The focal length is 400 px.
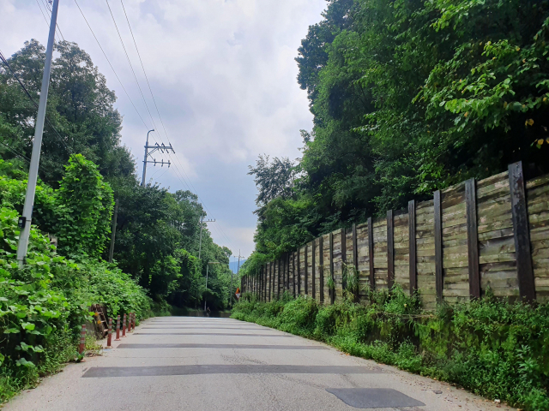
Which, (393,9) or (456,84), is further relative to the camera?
(393,9)

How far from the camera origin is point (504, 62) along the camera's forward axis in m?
6.33

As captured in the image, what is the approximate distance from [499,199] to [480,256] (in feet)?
3.45

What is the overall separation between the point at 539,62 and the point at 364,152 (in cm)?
1156

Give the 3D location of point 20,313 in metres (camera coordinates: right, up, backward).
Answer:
(-3.65, -1.56, -5.71)

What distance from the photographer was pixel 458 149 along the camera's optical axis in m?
8.90

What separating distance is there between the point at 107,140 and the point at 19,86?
23.2ft

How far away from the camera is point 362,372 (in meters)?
7.34

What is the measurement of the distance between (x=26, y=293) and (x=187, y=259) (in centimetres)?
4653

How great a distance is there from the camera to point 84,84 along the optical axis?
105ft

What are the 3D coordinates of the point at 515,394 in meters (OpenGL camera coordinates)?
(3.08, -2.42, -5.09)

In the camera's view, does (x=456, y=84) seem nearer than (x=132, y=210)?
Yes

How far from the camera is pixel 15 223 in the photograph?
940cm

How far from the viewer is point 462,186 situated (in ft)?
25.1

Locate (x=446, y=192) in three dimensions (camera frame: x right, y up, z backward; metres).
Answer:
(3.52, 0.27, -8.16)

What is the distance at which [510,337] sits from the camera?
5.40 m

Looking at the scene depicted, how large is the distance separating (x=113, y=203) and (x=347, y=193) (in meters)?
11.2

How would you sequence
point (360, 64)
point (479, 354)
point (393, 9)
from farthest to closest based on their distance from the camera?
point (360, 64)
point (393, 9)
point (479, 354)

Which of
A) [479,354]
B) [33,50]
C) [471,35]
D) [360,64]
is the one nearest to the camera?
[479,354]

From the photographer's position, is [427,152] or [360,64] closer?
[427,152]

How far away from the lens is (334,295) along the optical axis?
13914 mm

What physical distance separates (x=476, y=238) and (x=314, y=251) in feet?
33.2

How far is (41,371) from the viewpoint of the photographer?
6.50m
